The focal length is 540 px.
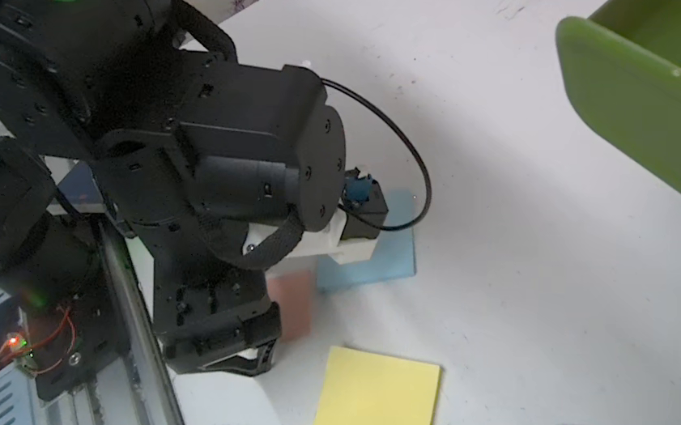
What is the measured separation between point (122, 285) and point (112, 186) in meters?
0.25

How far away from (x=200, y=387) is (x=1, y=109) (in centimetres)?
24.2

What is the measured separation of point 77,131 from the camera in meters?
0.24

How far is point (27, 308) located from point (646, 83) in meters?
0.49

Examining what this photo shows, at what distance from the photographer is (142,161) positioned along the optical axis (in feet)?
0.83

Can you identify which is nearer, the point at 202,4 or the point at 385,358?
the point at 385,358

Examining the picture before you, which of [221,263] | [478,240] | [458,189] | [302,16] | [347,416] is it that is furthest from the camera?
[302,16]

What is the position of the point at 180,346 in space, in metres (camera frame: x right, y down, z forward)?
(-0.091, 0.070, 0.336)

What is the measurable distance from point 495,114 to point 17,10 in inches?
14.80

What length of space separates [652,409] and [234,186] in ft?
0.86

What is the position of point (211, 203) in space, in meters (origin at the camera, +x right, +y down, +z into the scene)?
(-0.061, -0.006, 0.274)

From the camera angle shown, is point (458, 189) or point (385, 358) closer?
point (385, 358)

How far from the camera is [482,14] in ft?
1.84

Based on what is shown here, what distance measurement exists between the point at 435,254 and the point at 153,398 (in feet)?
0.74

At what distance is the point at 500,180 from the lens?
433mm

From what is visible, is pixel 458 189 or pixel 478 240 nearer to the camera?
pixel 478 240

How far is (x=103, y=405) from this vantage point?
438mm

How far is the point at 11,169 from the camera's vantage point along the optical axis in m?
0.42

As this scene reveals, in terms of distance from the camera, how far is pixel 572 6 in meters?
0.52

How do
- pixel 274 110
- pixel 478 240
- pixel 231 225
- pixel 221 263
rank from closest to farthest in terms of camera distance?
pixel 274 110 → pixel 231 225 → pixel 221 263 → pixel 478 240

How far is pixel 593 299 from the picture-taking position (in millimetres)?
357

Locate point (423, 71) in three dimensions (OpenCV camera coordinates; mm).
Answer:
(87, -135, 536)

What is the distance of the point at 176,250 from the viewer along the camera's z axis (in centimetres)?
31.6
